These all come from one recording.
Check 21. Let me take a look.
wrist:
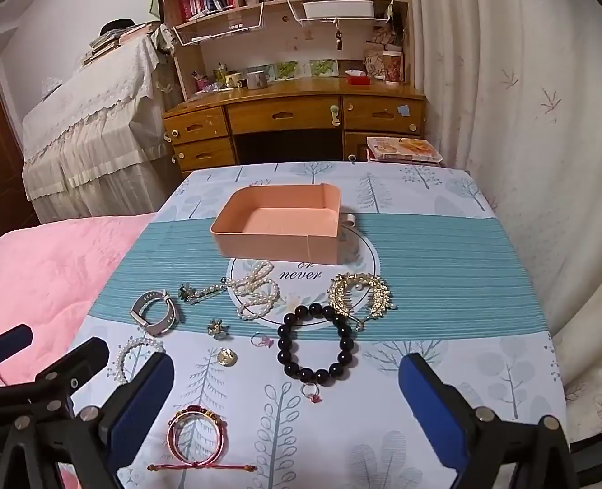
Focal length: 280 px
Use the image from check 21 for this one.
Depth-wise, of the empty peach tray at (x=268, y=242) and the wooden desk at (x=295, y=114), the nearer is the empty peach tray.
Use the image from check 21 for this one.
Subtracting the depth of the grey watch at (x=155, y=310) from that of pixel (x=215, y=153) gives 0.91 meters.
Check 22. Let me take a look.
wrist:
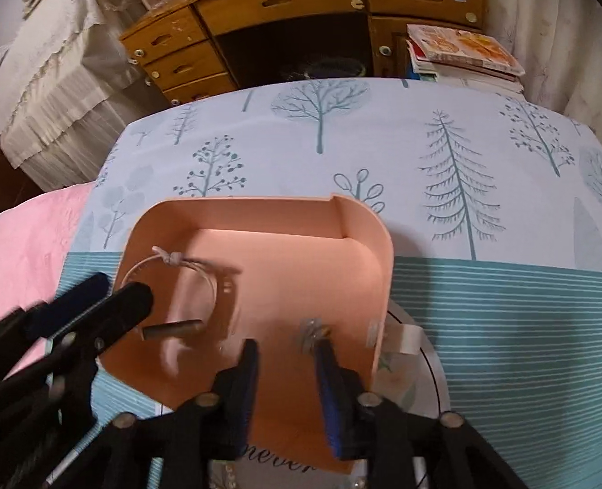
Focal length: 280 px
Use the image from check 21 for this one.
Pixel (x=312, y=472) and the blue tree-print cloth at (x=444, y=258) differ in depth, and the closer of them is pixel (x=312, y=472).
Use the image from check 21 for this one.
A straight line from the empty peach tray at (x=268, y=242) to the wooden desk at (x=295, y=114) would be 0.90 meters long.
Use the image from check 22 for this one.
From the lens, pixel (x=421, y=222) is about 0.18 meters away.
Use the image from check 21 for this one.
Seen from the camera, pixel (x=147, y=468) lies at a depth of 0.17 meters.
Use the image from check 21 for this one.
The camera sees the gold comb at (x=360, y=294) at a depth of 0.32 meters.
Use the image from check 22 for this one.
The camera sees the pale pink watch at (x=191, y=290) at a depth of 0.19 meters.
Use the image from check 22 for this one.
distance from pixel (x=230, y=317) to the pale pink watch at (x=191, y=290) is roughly 0.04 meters
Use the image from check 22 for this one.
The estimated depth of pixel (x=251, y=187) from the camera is 0.22 meters.
